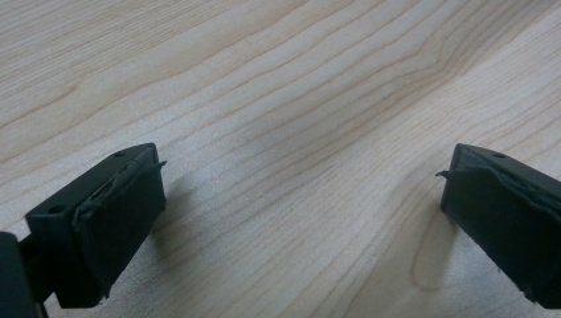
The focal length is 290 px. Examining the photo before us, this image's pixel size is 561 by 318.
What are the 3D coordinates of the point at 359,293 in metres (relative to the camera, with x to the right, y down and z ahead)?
(0.024, 0.041, 0.087)

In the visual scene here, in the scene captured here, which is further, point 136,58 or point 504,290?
point 136,58

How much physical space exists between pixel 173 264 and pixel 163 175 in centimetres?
3.0

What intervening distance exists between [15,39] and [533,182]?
0.610ft

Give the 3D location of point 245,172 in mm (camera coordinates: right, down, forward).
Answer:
(-12, 5, 101)

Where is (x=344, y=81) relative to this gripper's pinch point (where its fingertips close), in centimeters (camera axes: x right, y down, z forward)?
(1.6, -3.3, 0.4)

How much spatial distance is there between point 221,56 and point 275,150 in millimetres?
48

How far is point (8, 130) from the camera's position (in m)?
0.105

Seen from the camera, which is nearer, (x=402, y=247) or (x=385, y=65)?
(x=402, y=247)

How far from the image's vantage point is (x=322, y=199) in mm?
98

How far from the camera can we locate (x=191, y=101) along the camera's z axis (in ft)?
0.364

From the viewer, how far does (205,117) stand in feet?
0.356

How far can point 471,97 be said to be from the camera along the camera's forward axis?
0.372 feet

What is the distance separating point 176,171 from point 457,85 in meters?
0.114

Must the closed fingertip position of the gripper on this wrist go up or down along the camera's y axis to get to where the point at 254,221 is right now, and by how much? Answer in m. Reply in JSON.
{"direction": "down", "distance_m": 0.019}

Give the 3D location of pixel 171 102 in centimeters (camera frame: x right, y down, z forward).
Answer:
(-4.2, -2.2, 11.1)

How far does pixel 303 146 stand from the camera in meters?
0.105

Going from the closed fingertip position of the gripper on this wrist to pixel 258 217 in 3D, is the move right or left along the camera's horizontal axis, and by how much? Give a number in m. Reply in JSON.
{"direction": "left", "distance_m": 0.017}

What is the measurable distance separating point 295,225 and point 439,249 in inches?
1.85

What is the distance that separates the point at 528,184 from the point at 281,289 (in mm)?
68

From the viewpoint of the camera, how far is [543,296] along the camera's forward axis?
0.193 ft

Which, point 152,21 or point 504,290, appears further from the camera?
point 152,21

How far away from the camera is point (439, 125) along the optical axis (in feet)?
0.357

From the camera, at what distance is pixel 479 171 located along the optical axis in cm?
7.1

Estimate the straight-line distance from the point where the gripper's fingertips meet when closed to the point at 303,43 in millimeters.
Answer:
53
